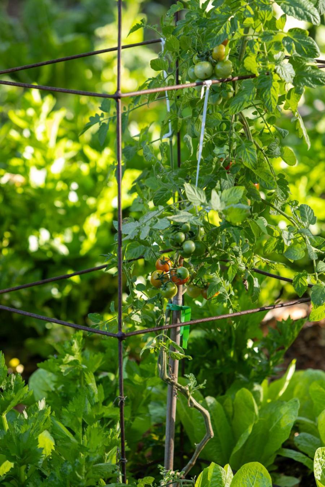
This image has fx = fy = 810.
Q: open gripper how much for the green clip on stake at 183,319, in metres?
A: ~0.018 metres
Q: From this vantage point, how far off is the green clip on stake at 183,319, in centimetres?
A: ~155.0 centimetres
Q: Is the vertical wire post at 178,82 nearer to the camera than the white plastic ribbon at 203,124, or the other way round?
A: The white plastic ribbon
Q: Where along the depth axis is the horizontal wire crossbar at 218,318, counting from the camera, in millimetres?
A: ~1497 millimetres
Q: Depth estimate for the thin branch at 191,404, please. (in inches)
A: ~61.2 inches
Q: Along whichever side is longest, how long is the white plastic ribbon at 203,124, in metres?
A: ~0.190 metres
